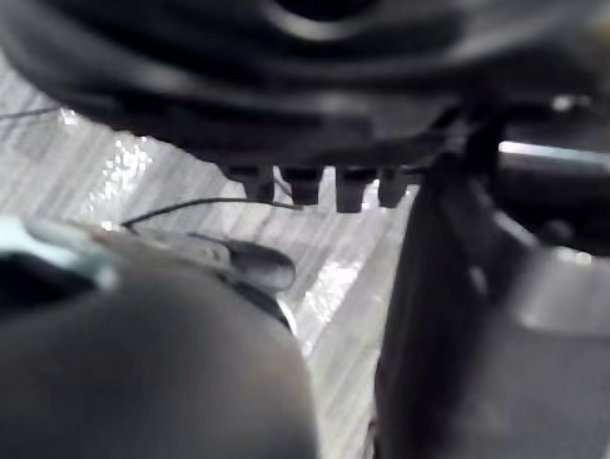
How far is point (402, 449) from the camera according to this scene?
0.067 m

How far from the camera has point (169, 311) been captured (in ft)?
0.339

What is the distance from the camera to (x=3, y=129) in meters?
0.610

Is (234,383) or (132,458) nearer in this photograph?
(132,458)

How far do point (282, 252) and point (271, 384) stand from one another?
0.511m

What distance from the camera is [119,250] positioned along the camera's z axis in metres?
0.143

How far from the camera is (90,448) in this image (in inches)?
2.59

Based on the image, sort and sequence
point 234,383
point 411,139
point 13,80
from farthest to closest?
point 13,80
point 234,383
point 411,139

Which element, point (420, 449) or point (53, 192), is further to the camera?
point (53, 192)

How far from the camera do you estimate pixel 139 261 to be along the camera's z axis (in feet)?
0.433

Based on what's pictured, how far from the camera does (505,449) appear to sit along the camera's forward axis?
60 mm

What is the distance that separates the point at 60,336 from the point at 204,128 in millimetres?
55

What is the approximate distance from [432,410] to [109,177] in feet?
2.126

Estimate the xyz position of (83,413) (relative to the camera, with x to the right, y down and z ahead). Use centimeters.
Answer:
(-3.9, 3.3, 6.9)

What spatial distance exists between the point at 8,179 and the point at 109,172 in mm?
155

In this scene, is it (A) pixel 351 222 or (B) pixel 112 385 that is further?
(A) pixel 351 222

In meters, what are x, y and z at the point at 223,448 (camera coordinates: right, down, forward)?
(-0.018, 0.049, 0.085)

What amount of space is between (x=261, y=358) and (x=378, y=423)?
0.051m

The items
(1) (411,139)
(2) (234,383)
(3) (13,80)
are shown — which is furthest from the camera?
(3) (13,80)

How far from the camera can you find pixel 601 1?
40mm

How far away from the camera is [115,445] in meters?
0.069

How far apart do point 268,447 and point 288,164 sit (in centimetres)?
7.2

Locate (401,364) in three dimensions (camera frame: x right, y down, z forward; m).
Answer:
(0.018, 0.025, 0.067)
